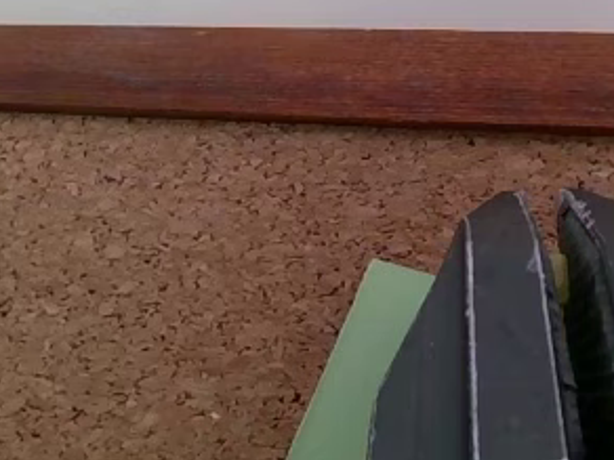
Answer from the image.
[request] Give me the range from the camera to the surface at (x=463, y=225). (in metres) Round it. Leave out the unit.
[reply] 0.09
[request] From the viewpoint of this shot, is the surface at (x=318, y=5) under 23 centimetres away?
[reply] Yes.
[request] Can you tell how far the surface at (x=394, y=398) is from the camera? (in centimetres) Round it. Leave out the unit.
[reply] 7
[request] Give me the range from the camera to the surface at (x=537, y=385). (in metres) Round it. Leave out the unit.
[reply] 0.06
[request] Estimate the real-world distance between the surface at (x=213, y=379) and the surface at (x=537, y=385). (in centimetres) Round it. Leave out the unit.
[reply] 6
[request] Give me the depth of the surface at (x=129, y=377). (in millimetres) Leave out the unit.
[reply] 121
